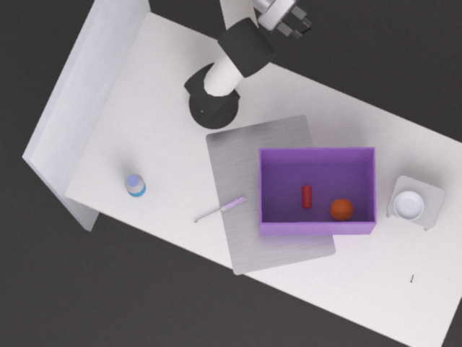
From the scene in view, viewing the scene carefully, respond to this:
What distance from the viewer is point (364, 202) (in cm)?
403.1

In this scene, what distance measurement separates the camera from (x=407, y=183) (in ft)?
12.940

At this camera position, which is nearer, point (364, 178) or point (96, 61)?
point (96, 61)

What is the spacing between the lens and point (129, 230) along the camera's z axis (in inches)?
186.49

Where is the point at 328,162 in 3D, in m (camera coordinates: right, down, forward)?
(0.263, -0.030, 4.025)

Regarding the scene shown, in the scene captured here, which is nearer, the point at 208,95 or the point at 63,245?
the point at 208,95

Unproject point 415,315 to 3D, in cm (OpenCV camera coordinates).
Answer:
(49.5, 38.1, 398.1)

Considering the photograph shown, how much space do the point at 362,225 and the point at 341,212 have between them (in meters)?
0.139

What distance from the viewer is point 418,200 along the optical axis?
3.927 m

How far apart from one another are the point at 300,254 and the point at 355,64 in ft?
3.307

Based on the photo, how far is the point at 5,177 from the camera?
4772mm

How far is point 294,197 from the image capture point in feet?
13.243

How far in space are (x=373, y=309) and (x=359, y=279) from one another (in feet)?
0.292

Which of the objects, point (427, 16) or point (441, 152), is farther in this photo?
point (427, 16)

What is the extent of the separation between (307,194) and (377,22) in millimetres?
1029

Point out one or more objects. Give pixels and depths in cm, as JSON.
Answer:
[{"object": "cylinder", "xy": [307, 196], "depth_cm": 400.9}, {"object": "screwdriver", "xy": [225, 207], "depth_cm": 402.2}]

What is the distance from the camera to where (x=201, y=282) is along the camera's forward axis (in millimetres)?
4706

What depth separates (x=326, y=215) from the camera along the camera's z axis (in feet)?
13.212
